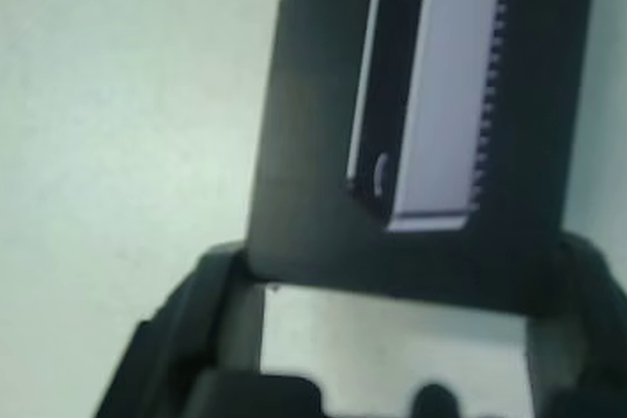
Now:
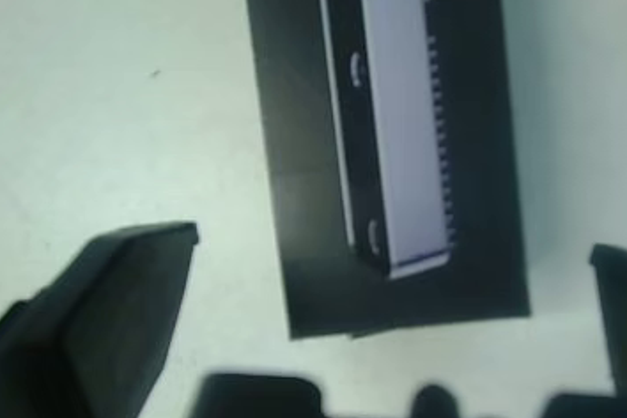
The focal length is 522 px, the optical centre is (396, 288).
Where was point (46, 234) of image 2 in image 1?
[12, 30]
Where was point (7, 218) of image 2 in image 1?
out of view
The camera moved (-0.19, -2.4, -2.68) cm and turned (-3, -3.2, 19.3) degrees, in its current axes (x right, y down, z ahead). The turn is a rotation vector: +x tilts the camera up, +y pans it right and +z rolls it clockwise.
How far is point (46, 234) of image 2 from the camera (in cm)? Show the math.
In image 1: (12, 30)
Lens distortion: small
With the camera's turn undone = (12, 30) rotated by (3, 3.2, -19.3) degrees = (-18, 143)
Disparity in y = 143 - 234 = -91 px
Pixels from centre = 143 - 288 = -145 px
Depth = (focal length * move down - pixels from centre * move ahead) / disparity = (522 * (-2.4) - (-145) * (-2.68)) / (-91) = (-1252.8 - 388.6) / (-91) = -1641.4 / (-91) = 18.0 cm
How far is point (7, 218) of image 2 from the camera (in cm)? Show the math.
In image 1: out of view, so can't triangulate
Estimated depth: about 17.8 cm
